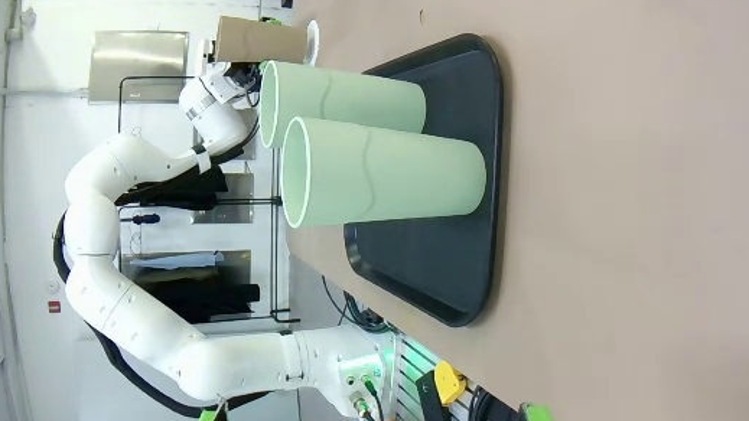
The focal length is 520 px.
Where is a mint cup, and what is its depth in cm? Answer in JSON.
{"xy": [295, 88], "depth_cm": 45.2}
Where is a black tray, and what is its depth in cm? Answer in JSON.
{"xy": [433, 261], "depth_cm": 52.2}
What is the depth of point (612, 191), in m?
0.31
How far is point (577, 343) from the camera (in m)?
0.34
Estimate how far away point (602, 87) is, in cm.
30.4
